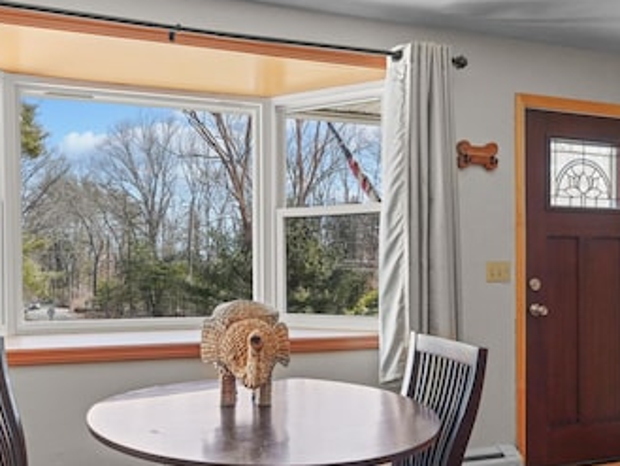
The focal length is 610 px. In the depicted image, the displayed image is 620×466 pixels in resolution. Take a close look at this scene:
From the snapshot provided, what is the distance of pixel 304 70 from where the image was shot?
120 inches

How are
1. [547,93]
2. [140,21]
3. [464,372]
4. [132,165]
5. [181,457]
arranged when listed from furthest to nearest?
[547,93]
[132,165]
[140,21]
[464,372]
[181,457]

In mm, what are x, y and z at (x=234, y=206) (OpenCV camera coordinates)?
(-406, -137, 3226)

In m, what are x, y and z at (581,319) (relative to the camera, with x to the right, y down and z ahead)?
(1.47, 0.49, 3.65)

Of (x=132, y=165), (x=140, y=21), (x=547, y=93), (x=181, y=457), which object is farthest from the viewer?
(x=547, y=93)

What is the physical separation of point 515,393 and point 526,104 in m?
1.53

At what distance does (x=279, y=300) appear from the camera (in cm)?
321

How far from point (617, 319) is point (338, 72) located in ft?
7.03

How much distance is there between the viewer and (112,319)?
2909 mm

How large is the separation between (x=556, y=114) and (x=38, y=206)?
2788mm

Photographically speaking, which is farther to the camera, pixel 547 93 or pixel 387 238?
pixel 547 93

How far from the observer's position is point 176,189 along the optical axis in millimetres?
3108

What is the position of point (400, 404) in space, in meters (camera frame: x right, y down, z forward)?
(0.27, 0.54, 1.95)

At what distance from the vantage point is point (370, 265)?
10.8 ft

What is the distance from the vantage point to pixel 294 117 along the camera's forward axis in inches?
132

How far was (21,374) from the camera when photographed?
2302mm

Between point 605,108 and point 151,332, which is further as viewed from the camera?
point 605,108

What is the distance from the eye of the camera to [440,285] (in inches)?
116

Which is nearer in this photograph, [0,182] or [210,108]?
[0,182]

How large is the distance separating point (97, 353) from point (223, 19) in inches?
61.3

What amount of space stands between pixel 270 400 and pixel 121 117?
71.3 inches

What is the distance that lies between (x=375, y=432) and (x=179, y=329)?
1.65 meters

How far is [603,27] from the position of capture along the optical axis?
11.2ft
